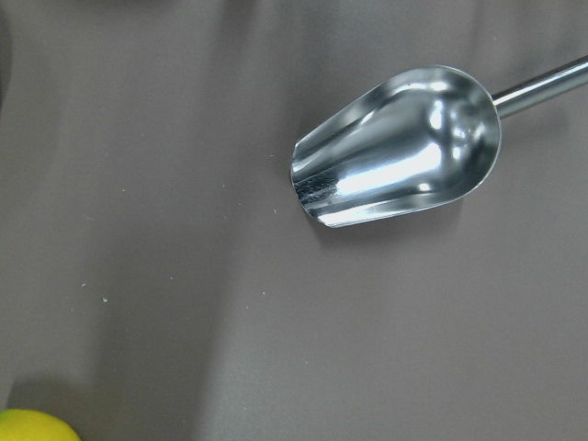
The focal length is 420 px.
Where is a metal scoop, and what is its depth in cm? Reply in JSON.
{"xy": [400, 148], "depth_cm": 30.5}
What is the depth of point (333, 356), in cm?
32.2
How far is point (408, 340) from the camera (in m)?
0.33
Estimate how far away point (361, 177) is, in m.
0.31
